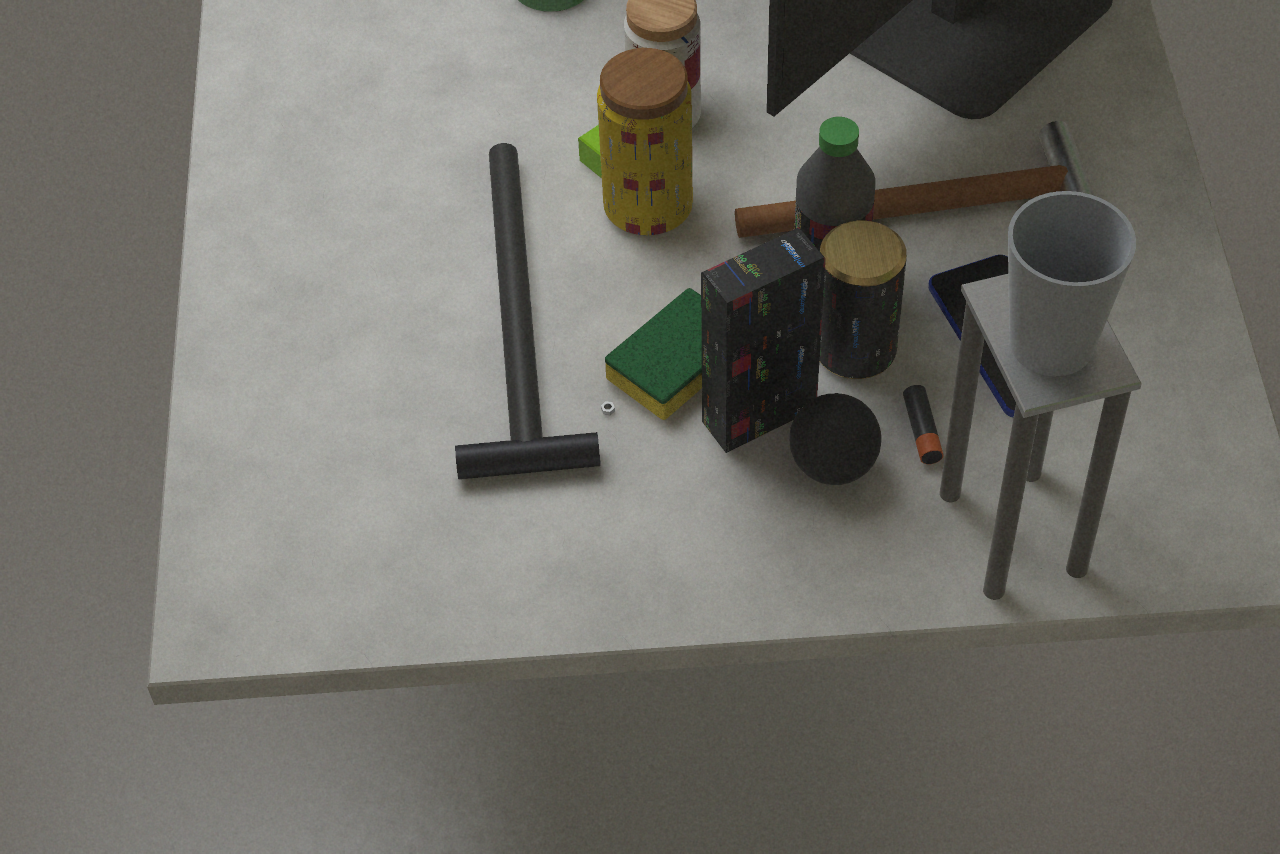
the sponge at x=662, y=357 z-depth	1.7 m
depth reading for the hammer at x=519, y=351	1.8 m
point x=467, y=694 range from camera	2.6 m
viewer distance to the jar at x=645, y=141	1.8 m
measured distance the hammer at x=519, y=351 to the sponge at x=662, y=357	0.1 m
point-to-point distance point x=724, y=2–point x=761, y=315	0.5 m
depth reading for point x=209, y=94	2.0 m
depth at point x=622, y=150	1.8 m
